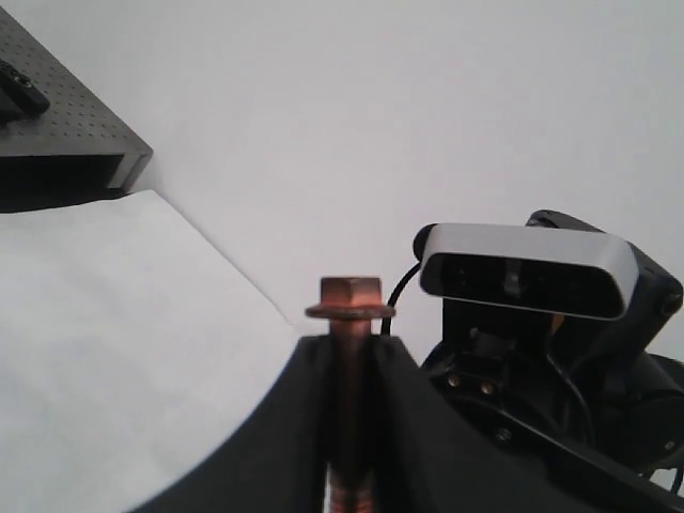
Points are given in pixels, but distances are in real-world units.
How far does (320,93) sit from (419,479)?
72.4cm

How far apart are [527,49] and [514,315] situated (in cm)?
54.3

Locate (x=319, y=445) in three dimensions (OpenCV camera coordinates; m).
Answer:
(-0.004, 0.034, 0.086)

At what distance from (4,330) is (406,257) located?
479mm

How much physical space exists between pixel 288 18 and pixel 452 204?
34.9 cm

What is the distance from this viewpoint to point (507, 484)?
64mm

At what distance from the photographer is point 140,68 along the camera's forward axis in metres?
0.844

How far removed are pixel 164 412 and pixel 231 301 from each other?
9.45 inches

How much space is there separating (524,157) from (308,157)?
0.298 m

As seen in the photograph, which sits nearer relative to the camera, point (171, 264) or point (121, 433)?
point (121, 433)

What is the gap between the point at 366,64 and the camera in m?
0.721

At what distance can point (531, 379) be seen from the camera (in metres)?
0.191

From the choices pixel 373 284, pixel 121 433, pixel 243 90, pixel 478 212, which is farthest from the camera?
pixel 243 90

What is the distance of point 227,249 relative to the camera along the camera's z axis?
84.6 cm

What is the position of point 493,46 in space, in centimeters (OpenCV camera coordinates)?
(18.8, -23.4, 66.4)

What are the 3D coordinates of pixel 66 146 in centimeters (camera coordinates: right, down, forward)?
(-36.6, -11.5, 70.6)

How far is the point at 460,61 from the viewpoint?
680 mm

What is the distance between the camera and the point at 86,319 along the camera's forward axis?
1.890ft

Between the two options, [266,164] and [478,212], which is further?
[266,164]

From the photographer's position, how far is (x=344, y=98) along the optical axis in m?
0.740

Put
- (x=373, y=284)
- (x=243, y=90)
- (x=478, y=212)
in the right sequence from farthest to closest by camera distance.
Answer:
(x=243, y=90) > (x=478, y=212) > (x=373, y=284)

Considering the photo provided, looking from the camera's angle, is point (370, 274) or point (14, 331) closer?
point (14, 331)

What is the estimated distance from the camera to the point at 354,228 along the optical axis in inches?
30.14
